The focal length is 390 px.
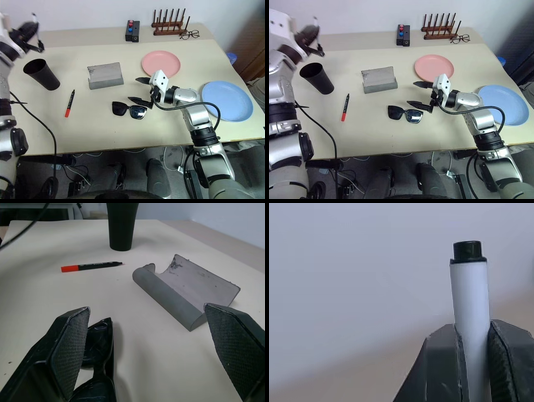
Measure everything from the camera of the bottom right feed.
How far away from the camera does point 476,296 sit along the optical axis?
0.093 meters

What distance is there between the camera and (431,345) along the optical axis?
0.085 meters

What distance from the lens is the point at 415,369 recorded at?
0.256 feet

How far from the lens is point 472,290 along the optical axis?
0.304ft

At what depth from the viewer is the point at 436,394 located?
0.068 m

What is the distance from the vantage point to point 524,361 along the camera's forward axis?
74mm

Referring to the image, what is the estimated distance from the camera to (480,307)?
93 millimetres

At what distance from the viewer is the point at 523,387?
0.068 metres

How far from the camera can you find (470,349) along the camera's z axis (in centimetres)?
9.2
